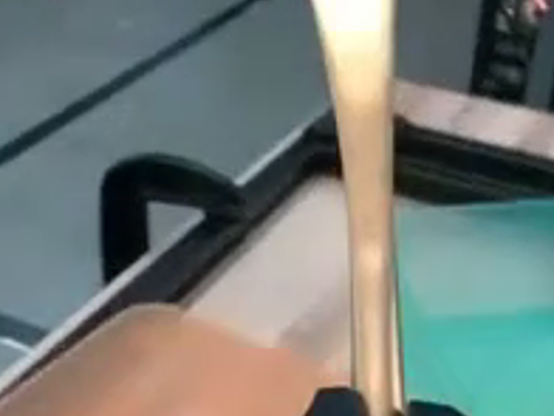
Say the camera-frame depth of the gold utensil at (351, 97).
about 0.4 feet

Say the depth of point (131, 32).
about 10.7 feet

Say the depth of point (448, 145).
about 2.2 feet

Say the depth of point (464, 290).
about 1.7 feet

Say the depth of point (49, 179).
about 7.7 feet

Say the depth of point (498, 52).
about 8.4 feet

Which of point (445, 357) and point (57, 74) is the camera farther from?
point (57, 74)

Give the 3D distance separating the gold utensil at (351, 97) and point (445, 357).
about 1.3 feet

